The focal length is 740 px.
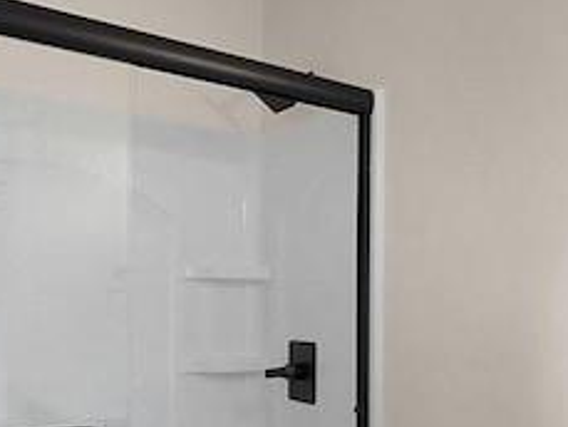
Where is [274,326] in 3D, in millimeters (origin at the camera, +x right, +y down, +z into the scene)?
(-23, 374, 2457)

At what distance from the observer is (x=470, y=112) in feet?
6.00

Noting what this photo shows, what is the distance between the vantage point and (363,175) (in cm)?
220

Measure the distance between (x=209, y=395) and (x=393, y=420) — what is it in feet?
2.29

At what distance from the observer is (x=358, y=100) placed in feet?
7.17

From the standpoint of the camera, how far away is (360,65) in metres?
2.30

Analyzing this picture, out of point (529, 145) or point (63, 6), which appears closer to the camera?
point (529, 145)

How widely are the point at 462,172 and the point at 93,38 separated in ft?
2.91

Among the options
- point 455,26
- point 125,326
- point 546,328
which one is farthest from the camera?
point 125,326

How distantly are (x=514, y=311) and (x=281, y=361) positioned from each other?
3.27 feet

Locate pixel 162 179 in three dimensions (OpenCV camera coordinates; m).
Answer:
(-0.36, -0.09, 2.51)

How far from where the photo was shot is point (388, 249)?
2102 millimetres

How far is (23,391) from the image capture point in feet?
7.56

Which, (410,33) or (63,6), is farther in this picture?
(63,6)

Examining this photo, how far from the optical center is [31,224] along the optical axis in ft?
7.76

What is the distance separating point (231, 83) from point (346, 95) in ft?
1.08

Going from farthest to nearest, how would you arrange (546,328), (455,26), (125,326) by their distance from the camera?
(125,326) > (455,26) > (546,328)

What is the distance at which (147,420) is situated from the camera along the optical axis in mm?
2409

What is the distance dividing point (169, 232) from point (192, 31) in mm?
778

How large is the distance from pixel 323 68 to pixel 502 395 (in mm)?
1290

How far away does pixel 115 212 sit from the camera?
2442 mm

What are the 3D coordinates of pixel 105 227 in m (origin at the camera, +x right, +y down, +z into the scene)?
(-0.51, 0.06, 2.42)
